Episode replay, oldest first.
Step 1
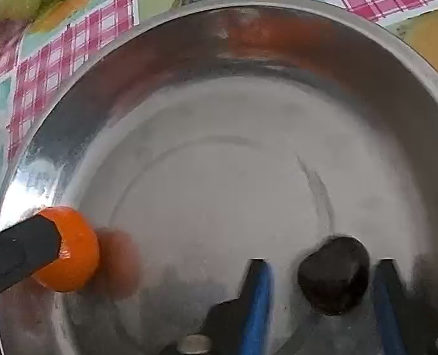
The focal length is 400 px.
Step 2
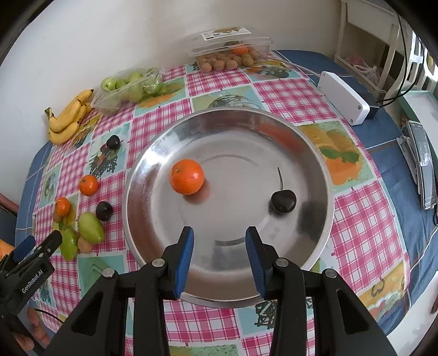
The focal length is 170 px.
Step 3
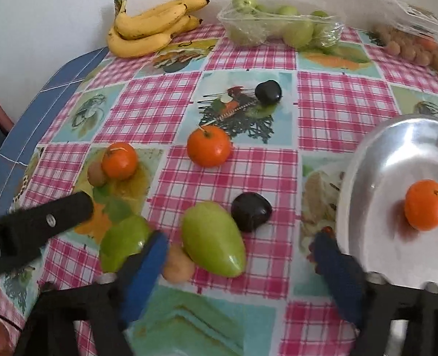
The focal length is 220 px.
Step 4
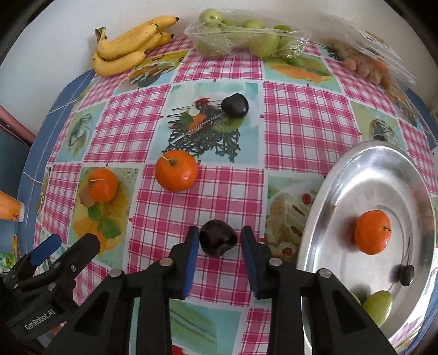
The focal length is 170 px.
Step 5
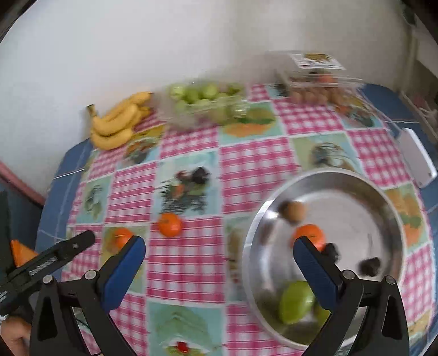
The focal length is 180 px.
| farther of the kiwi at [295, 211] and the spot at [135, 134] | The spot at [135, 134]. |
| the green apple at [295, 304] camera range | 5 in. |
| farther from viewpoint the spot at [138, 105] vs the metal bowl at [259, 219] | The spot at [138, 105]. |
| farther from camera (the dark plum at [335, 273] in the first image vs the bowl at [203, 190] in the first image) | The bowl. |
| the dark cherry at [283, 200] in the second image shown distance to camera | 6 in. |
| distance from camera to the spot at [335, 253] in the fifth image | 6 in. |
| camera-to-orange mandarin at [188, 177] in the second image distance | 7 in. |
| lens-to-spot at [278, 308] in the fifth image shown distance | 6 in. |
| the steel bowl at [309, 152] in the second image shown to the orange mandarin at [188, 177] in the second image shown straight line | 6 in. |
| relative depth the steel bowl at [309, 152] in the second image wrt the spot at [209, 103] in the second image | -4 in. |
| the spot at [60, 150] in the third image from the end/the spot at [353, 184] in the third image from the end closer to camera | The spot at [353, 184] in the third image from the end. |
